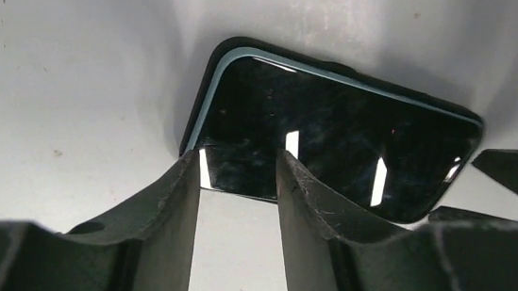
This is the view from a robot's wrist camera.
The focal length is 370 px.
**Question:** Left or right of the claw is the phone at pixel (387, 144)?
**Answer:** right

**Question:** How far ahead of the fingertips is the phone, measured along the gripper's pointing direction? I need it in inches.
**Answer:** 0.9

